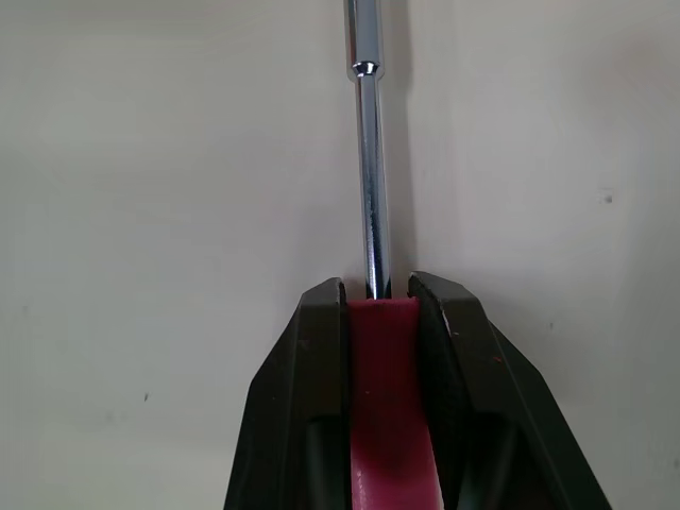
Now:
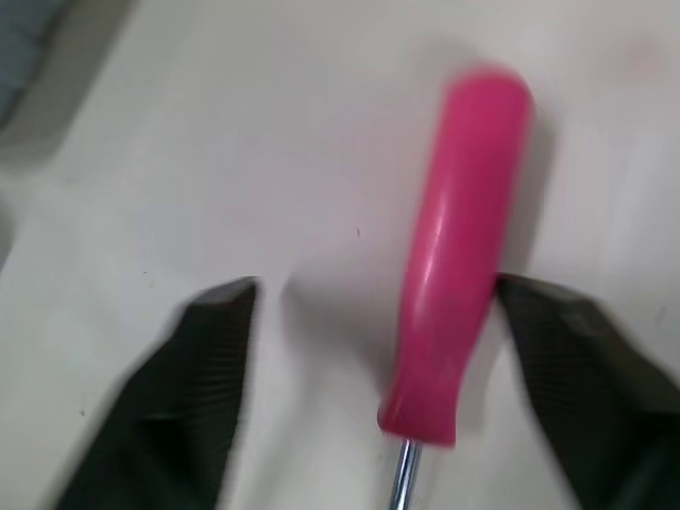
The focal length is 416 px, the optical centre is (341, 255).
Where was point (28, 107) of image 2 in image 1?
out of view
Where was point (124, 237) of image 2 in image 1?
out of view
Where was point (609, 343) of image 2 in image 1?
on the gripper
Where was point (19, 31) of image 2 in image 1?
out of view
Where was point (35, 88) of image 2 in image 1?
out of view
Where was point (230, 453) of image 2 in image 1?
on the gripper
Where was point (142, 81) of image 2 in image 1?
out of view
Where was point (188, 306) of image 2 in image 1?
on the gripper
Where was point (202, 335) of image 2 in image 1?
on the gripper
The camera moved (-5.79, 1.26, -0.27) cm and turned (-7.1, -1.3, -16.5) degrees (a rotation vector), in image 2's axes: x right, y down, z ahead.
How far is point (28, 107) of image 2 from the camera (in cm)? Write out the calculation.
Match in image 1: out of view, so can't triangulate
Depth ≈ 11.1 cm
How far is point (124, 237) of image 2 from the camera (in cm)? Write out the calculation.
Match in image 1: out of view, so can't triangulate
Depth ≈ 11.3 cm
